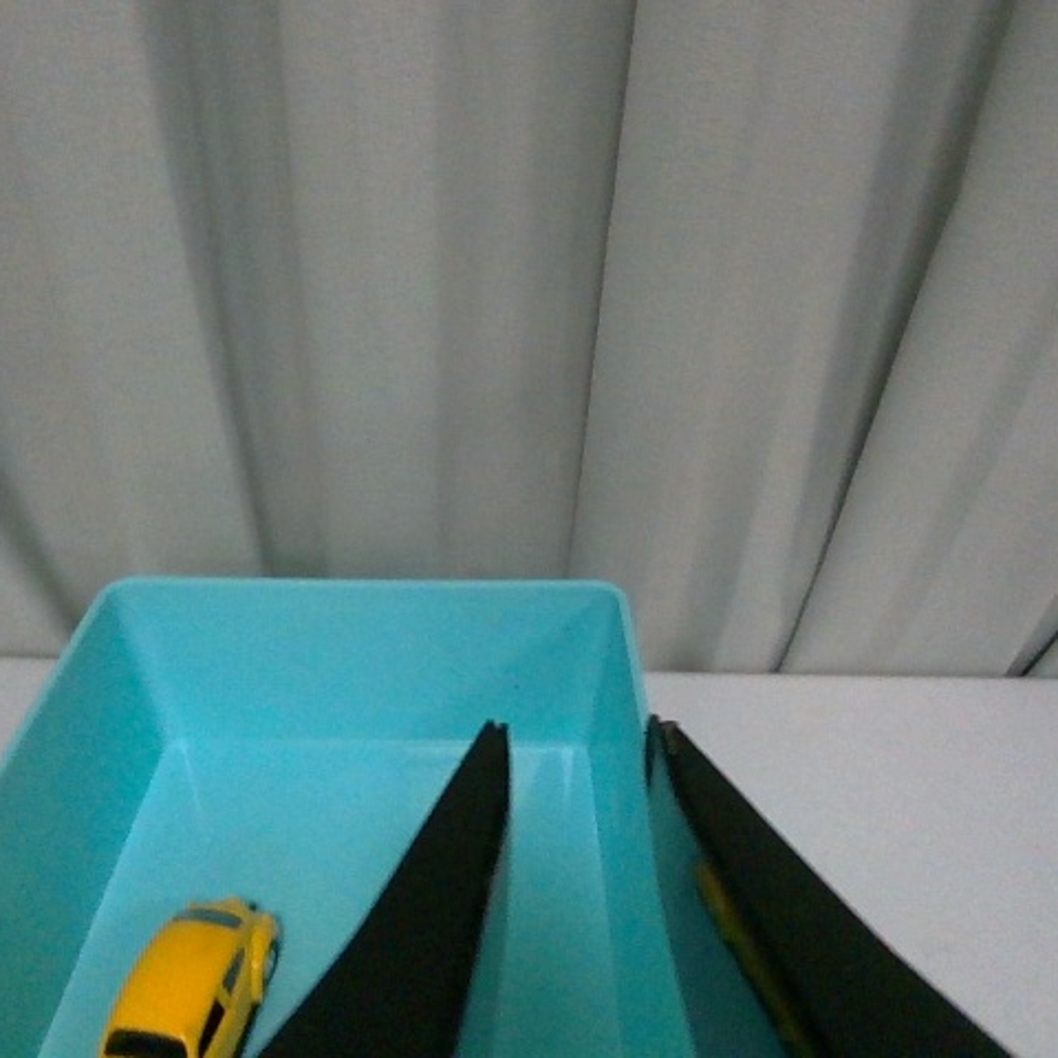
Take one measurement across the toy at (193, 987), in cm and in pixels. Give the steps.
Actual span ≈ 4.6 cm
Edges: (140, 961), (251, 1017)
Apparent span = √((251 - 140)² + (1017 - 961)²) = 124 px
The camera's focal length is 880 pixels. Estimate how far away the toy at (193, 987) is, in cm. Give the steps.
Distance = focal length × actual span / apparent span = 880 × 4.6 / 124 = 32.6 cm
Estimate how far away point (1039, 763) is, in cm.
46.1
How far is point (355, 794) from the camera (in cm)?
43.1
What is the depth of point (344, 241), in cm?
35.2
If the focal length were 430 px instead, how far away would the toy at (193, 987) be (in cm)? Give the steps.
Distance = focal length × actual span / apparent span = 430 × 4.6 / 124 = 16.0 cm
